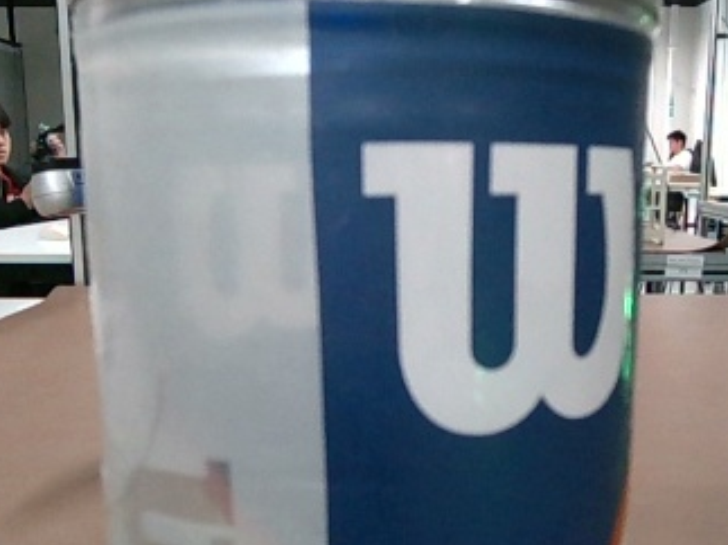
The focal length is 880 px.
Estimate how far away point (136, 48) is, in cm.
8.7
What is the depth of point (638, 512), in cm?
48.2
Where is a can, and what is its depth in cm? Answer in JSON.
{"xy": [364, 140], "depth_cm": 8.4}
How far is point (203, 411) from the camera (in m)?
0.092
